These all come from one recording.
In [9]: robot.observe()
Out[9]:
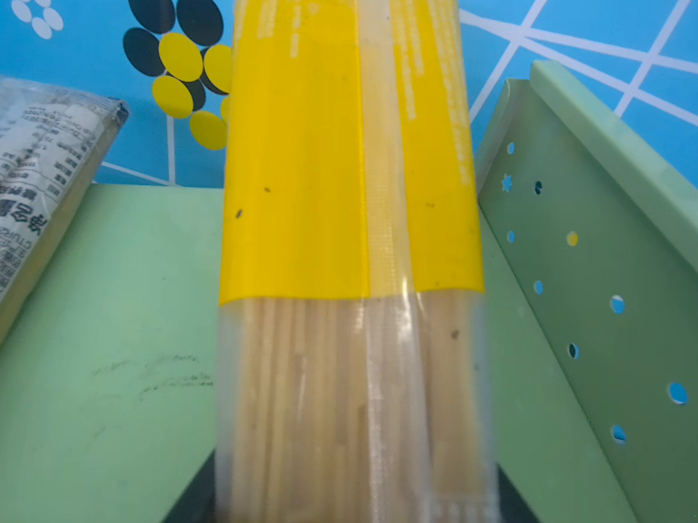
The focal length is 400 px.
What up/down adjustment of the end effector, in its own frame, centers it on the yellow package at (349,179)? 0.057 m up
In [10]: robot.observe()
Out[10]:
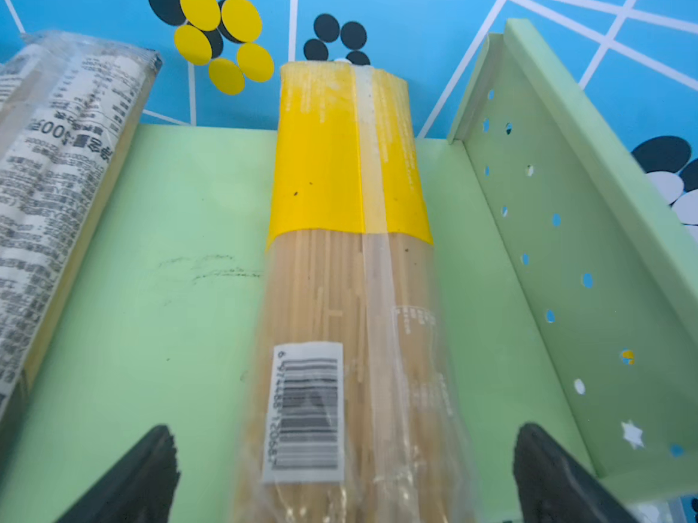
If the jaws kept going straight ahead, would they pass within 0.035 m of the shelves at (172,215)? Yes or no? no
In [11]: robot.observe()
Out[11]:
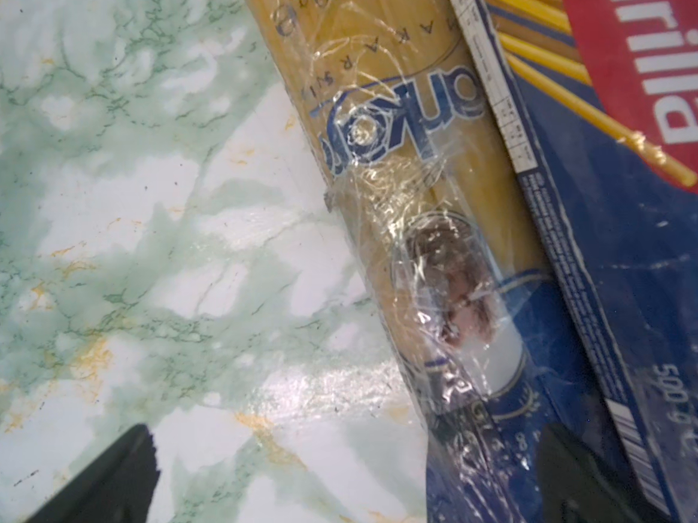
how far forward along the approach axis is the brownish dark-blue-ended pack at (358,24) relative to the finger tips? 0.070 m
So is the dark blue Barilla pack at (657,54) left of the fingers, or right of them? right
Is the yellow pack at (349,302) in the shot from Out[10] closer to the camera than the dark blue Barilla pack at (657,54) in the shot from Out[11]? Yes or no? no
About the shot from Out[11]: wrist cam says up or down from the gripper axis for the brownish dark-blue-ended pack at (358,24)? up
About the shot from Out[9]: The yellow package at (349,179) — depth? 0.084 m
